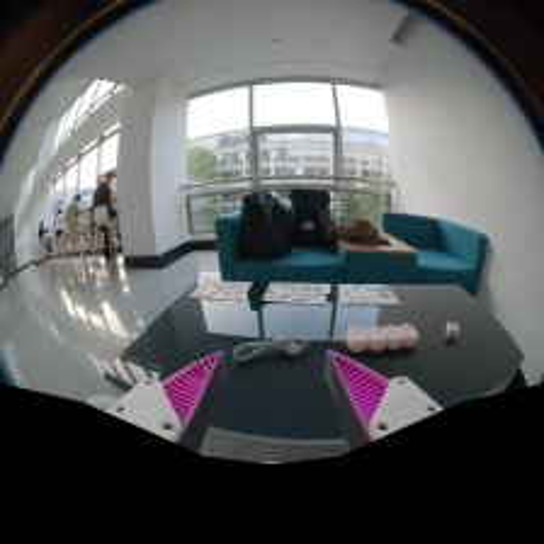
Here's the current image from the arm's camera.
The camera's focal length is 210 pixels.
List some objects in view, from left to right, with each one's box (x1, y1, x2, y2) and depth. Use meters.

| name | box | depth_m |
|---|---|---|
| printed paper sheet | [189, 279, 253, 301] | 0.779 |
| teal sofa | [216, 211, 415, 284] | 1.097 |
| white coiled cable | [233, 338, 308, 362] | 0.445 |
| black backpack | [240, 194, 291, 260] | 1.133 |
| printed paper sheet | [262, 284, 330, 304] | 0.746 |
| black backpack | [289, 189, 330, 248] | 1.454 |
| brown bag | [335, 219, 389, 245] | 1.139 |
| printed paper sheet | [340, 284, 401, 306] | 0.702 |
| pink bubble object | [345, 325, 369, 352] | 0.431 |
| pink bubble object | [369, 325, 389, 352] | 0.424 |
| pink bubble object | [384, 325, 406, 350] | 0.415 |
| pink bubble object | [401, 323, 420, 350] | 0.421 |

